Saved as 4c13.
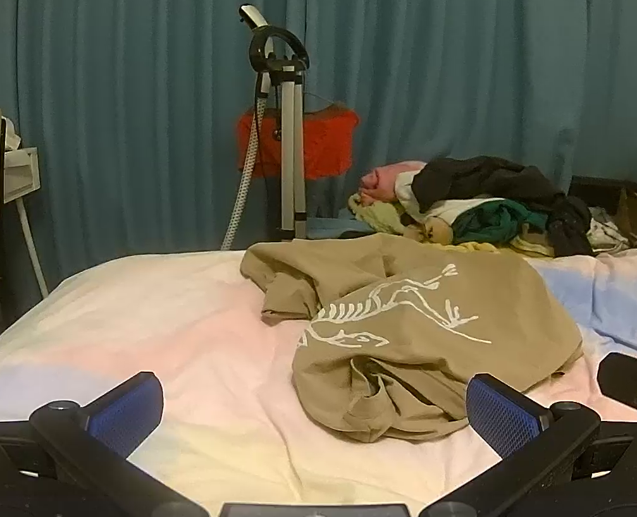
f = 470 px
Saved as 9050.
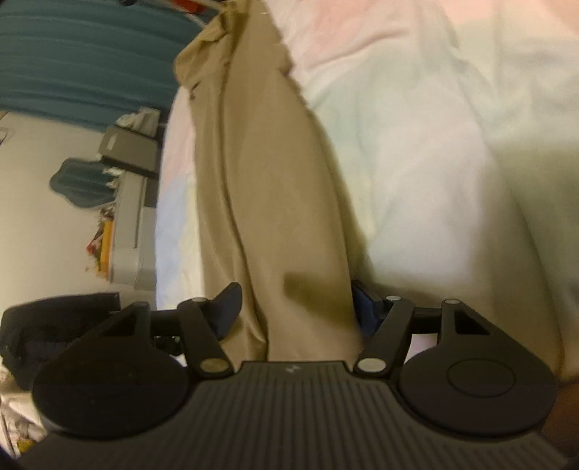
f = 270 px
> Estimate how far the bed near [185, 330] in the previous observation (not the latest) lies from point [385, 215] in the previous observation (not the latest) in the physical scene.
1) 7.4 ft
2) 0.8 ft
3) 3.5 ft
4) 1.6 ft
3) 3.5 ft
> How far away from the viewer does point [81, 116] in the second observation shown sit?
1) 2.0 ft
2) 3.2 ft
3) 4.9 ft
3) 4.9 ft
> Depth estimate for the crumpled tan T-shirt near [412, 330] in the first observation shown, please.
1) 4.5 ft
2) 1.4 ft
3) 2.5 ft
2) 1.4 ft
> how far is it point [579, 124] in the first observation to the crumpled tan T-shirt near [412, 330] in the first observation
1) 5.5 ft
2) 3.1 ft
1) 5.5 ft
